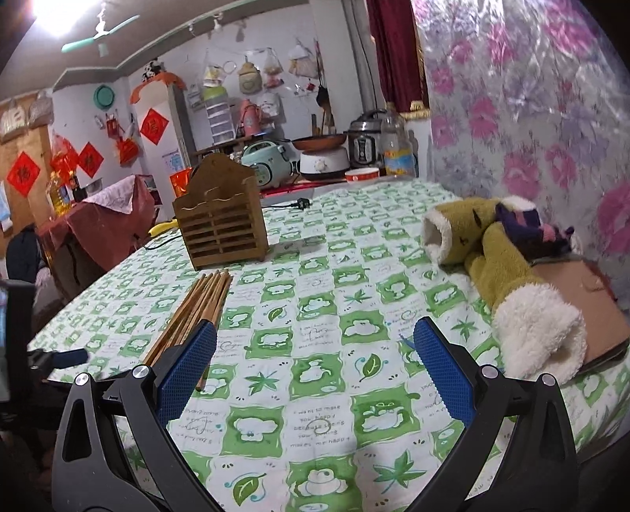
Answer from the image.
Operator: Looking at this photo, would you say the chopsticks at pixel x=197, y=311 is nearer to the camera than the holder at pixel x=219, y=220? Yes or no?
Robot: Yes.
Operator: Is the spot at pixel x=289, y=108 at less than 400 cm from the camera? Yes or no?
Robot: Yes.
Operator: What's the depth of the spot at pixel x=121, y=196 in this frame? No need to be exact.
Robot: 142 cm.
